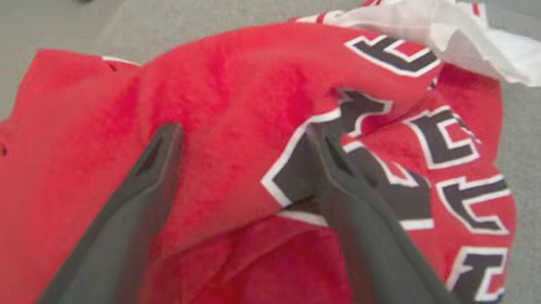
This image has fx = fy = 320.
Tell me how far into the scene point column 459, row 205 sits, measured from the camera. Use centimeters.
roughly 13.5 centimeters
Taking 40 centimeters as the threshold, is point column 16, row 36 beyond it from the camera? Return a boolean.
true
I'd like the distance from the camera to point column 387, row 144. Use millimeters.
roughly 145 millimeters
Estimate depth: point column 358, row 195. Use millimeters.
roughly 79 millimeters
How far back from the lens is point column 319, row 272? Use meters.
roughly 0.120 meters
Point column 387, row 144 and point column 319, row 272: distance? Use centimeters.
roughly 6.2 centimeters
